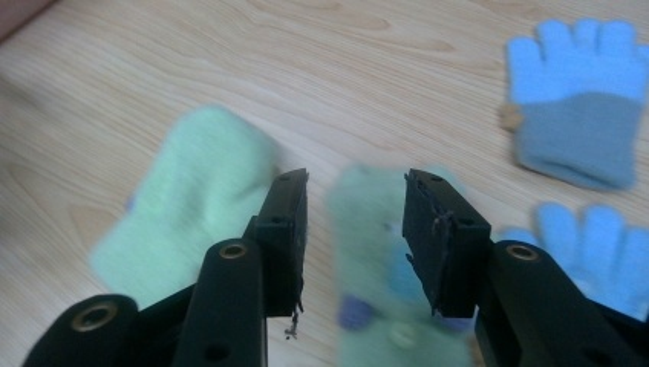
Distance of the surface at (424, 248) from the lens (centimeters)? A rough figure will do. 9 centimeters
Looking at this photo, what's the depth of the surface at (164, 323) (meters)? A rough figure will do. 0.06 meters
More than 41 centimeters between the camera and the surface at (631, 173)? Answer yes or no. no
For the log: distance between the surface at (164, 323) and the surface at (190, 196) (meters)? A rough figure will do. 0.12 meters
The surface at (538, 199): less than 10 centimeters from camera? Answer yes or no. no
